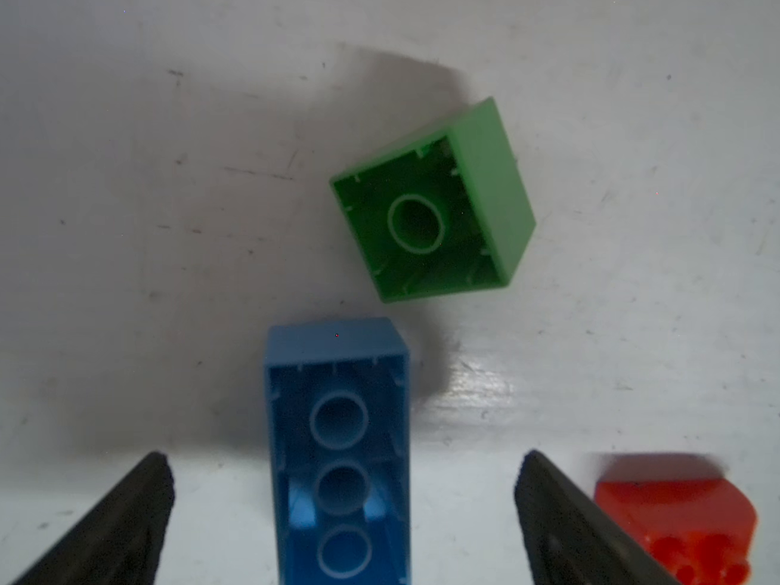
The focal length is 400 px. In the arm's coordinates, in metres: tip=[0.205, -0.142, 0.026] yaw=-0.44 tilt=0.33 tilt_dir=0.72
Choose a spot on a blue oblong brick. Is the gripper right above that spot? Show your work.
Blue oblong brick: at (339, 468)
Spot straight below the gripper: (338, 473)
Offset right in the picture ≈ 0.000 m
Offset up in the picture ≈ 0.000 m
Picture right, in the arm's axes = (cos(yaw), sin(yaw)) = (cos(-0.44), sin(-0.44)) = (0.905, -0.426)
Picture up, in the arm's axes = (-sin(yaw), cos(yaw)) = (0.426, 0.905)
Move = offset right · picture right + offset up · picture up = 0.000 · (0.905, -0.426) + 0.000 · (0.426, 0.905) = (0.000, 0.000) m
New position = tip + move = (0.205, -0.142) + (0.000, 0.000) = (0.205, -0.142) m
Length of the move = √(0.000² + 0.000²) = 0.000 m
Lined up (within 0.02 m)? 0.000 < 0.02, so yes
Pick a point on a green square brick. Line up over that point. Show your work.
Green square brick: at (434, 209)
Spot straight below the gripper: (338, 473)
Offset right in the picture ≈ 0.019 m
Offset up in the picture ≈ 0.058 m
Picture right, in the arm's axes = (cos(yaw), sin(yaw)) = (cos(-0.44), sin(-0.44)) = (0.905, -0.426)
Picture up, in the arm's axes = (-sin(yaw), cos(yaw)) = (0.426, 0.905)
Move = offset right · picture right + offset up · picture up = 0.019 · (0.905, -0.426) + 0.058 · (0.426, 0.905) = (0.042, 0.044) m
New position = tip + move = (0.205, -0.142) + (0.042, 0.044) = (0.247, -0.098) m
Length of the move = √(0.042² + 0.044²) = 0.061 m
Already lined up (within 0.02 m)? 0.061 ≥ 0.02, so no
